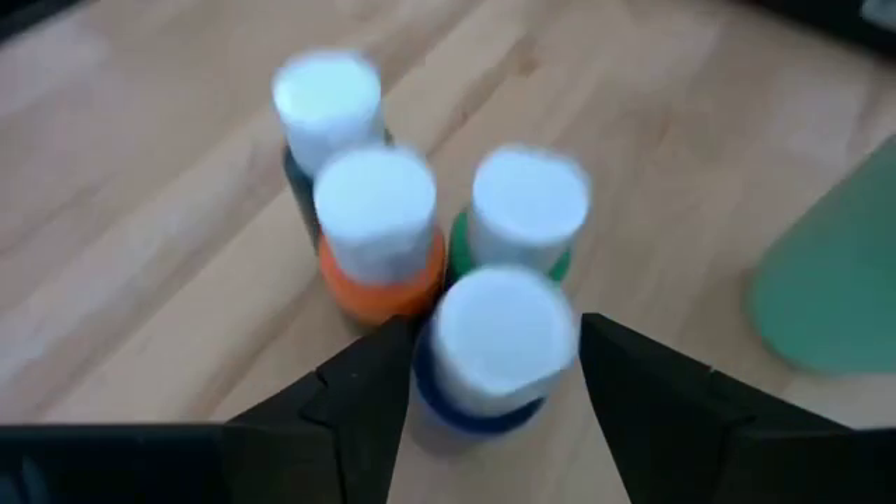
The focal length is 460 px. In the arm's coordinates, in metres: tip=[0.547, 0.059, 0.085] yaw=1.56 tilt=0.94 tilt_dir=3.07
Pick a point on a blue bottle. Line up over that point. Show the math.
Blue bottle: at (482, 349)
Spot straight below the gripper: (494, 332)
Error right in the image ≈ -0.006 m
Error up in the image ≈ -0.012 m
Image right, in the arm's axes = (cos(yaw), sin(yaw)) = (cos(1.56), sin(1.56)) = (0.011, 1.000)
Image up, in the arm's axes = (-sin(yaw), cos(yaw)) = (-1.000, 0.011)
Move = error right × image right + error up × image up = -0.006 × (0.011, 1.000) + (-0.012) × (-1.000, 0.011) = (0.012, -0.006) m
Target = tip + move = (0.547, 0.059) + (0.012, -0.006) = (0.559, 0.053) m
Length of the move = √(0.012² + (-0.006)²) = 0.013 m
Lined up before moving (within 0.02 m)? 0.013 < 0.02, so yes
